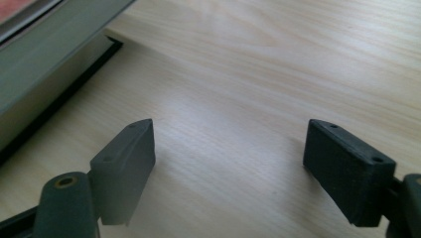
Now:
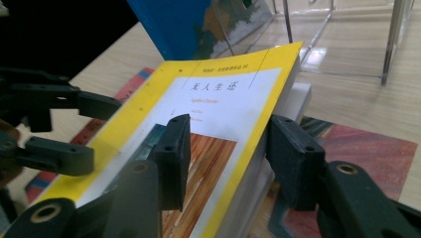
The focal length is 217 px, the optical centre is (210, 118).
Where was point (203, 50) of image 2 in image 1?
out of view
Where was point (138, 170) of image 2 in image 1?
on the gripper
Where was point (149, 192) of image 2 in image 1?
on the gripper
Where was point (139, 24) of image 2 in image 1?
out of view
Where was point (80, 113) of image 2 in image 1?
out of view
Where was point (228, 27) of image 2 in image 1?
out of view
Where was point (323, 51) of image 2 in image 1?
out of view
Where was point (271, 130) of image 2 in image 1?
on the gripper
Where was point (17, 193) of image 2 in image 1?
out of view
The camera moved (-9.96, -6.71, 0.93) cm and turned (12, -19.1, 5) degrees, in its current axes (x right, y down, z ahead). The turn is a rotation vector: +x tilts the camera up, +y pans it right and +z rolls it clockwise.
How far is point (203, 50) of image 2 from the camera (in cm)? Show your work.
Same point in image 1: out of view, so can't triangulate
Estimated depth ≈ 29.1 cm
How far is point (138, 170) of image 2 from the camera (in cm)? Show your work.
Same point in image 1: it moves with the camera, so can't triangulate
Estimated depth ≈ 6.6 cm
